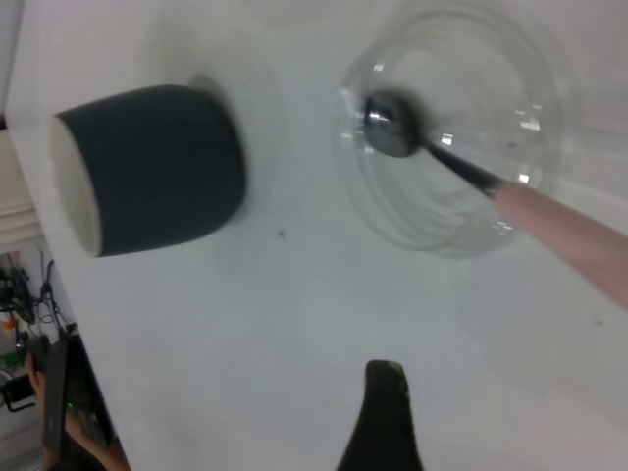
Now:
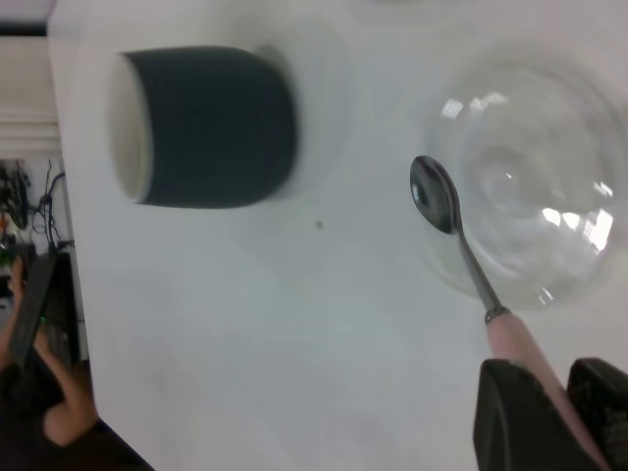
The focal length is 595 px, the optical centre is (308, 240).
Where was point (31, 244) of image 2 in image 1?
[43, 336]
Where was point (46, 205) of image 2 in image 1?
[47, 293]
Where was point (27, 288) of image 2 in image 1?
[47, 379]
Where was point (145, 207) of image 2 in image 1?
[128, 266]
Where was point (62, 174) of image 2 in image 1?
[52, 259]
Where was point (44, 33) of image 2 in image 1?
[5, 127]
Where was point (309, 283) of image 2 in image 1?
[289, 294]
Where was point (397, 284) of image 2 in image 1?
[365, 269]
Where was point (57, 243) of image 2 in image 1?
[66, 328]
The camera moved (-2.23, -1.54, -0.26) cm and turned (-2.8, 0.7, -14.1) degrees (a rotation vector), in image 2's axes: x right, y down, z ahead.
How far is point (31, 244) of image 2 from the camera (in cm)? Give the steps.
In image 1: (43, 336)
Lens distortion: small
Corrected for the turn = (43, 336) rotated by (2.8, -0.7, 14.1) degrees = (23, 239)
Shift in x = 23 - 31 = -8 px, too small to triangulate
Depth ~ 178.5 cm
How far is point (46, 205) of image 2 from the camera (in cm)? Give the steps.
In image 1: (47, 293)
Lens distortion: small
Corrected for the turn = (47, 293) rotated by (2.8, -0.7, 14.1) degrees = (37, 198)
Shift in x = 37 - 46 = -9 px, too small to triangulate
Depth ~ 150.9 cm
